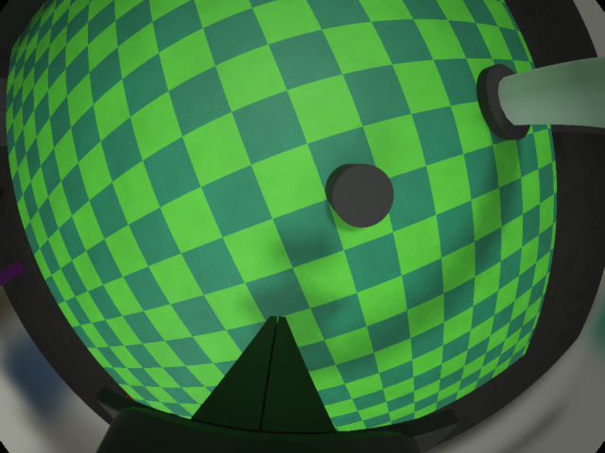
- measured depth of the cylinder at (x=359, y=193) (centimetres): 15.6
- 3D distance between the spot at pixel (x=145, y=124) and the spot at pixel (x=385, y=88) (centimetres): 22.7
- the spot at pixel (x=336, y=118) depth value (centimetres): 17.9
- which nearer the spot at pixel (x=145, y=124) vs the spot at pixel (x=344, y=353): spot at pixel (x=145, y=124)
- the spot at pixel (x=385, y=88) range from camera (centimetres): 17.1
